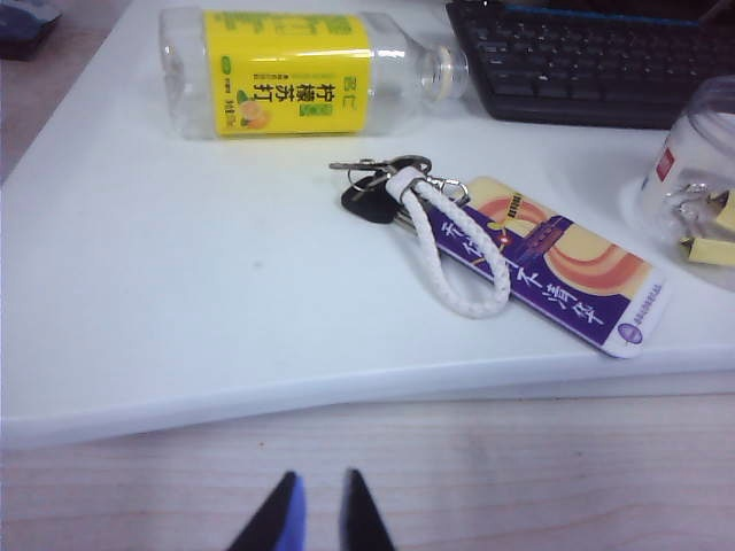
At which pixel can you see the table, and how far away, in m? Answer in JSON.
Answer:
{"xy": [173, 320], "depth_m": 0.200}

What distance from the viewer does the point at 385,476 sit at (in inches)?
8.93

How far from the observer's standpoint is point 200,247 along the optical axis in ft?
0.76

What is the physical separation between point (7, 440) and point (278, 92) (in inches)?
7.78

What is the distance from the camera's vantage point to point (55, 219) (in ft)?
0.76

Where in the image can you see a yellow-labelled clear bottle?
[300, 69]

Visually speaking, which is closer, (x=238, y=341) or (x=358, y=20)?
(x=238, y=341)

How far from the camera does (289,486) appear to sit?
89 mm

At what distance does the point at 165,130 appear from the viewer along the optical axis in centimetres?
29.5

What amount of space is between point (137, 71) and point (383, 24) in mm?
168

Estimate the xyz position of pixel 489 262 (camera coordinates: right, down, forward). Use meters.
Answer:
(0.047, -0.006, 0.220)

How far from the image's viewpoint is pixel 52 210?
0.776ft

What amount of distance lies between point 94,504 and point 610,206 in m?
0.29

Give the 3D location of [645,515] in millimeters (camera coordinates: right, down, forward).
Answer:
(117, 104, 228)

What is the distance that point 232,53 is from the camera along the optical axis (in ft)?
0.85

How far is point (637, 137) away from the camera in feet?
1.18

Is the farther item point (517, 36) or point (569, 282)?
point (517, 36)

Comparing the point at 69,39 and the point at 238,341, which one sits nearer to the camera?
the point at 238,341

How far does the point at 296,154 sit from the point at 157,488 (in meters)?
0.18
